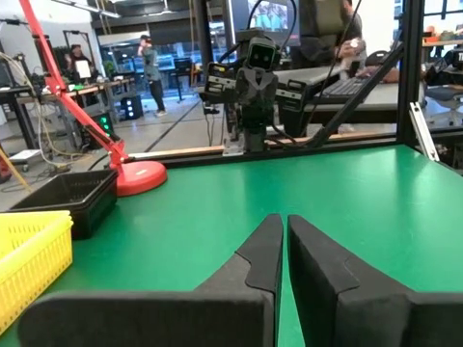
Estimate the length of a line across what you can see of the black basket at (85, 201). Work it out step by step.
Actual size ≈ 15.6 cm
Opposite edges: (10, 211), (114, 202)
Size in the image = √((114 - 10)² + (211 - 202)²) = 104 px
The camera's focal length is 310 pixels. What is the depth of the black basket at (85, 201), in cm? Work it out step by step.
Distance from the camera = focal length × actual size / size in the image = 310 × 15.6 / 104 = 46.5 cm
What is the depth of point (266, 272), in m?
0.066
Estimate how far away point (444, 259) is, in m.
0.348
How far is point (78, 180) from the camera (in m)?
0.573
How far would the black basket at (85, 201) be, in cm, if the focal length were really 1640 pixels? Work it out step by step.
Distance from the camera = focal length × actual size / size in the image = 1640 × 15.6 / 104 = 246.0 cm
